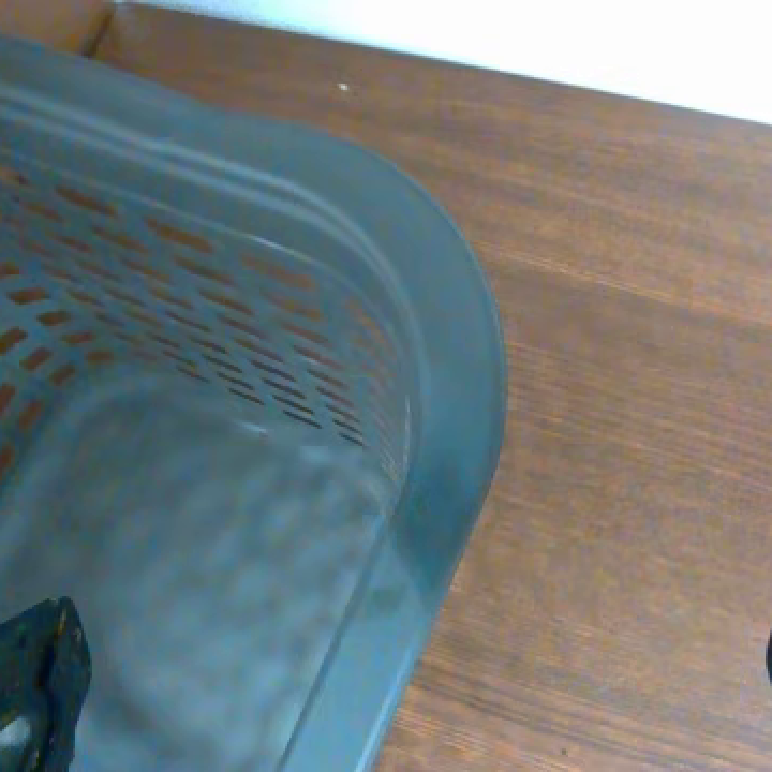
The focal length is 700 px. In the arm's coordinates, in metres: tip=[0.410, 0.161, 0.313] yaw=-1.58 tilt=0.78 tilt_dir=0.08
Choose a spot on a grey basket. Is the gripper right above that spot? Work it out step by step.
Grey basket: at (69, 322)
Going straight down, the gripper lands at: (479, 621)
Offset right in the picture: about -0.218 m
Offset up in the picture: about 0.152 m
Picture right, in the arm's axes = (cos(yaw), sin(yaw)) = (cos(-1.58), sin(-1.58)) = (-0.009, -1.000)
Picture up, in the arm's axes = (-sin(yaw), cos(yaw)) = (1.000, -0.009)
Move = offset right * picture right + offset up * picture up = -0.218 * (-0.009, -1.000) + 0.152 * (1.000, -0.009) = (0.154, 0.217) m
New position = tip + move = (0.410, 0.161) + (0.154, 0.217) = (0.564, 0.378) m
Distance to move = sqrt(0.154^2 + 0.217^2) = 0.266 m
Lined up (within 0.02 m)? 0.266 >= 0.02, so no
